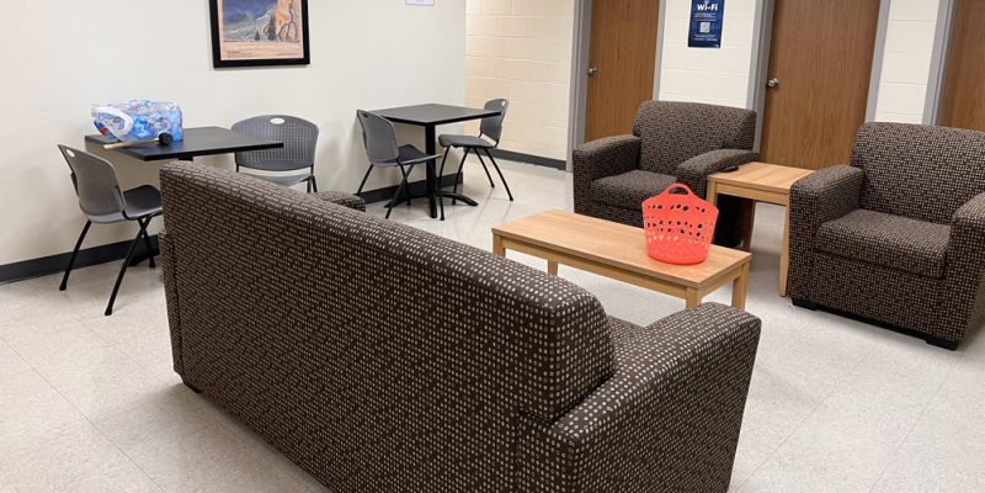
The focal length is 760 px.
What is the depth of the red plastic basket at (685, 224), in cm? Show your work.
Edge pixels: (678, 183), (678, 265)
Physical span ≈ 32.1 cm
Span in the image = 265 − 183 = 82 px
Depth = focal length × physical span / span in the image = 760 × 32.1 / 82 = 297.5 cm
